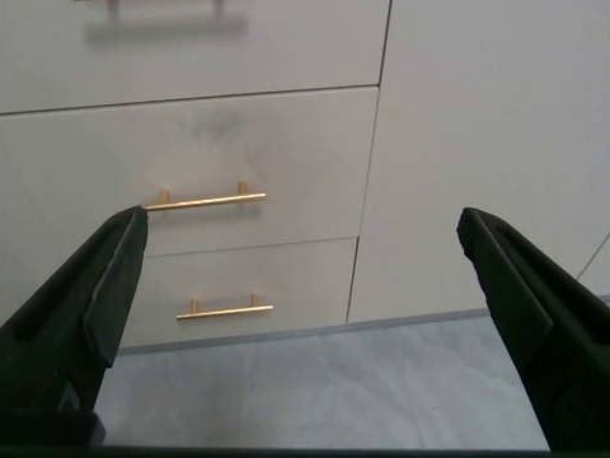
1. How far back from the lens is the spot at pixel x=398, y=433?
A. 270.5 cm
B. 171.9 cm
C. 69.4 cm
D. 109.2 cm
C
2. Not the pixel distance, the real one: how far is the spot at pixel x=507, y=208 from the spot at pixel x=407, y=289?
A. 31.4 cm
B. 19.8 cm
B
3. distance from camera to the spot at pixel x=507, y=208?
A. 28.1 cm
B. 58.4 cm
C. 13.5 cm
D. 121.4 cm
B
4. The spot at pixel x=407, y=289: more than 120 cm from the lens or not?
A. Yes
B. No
B
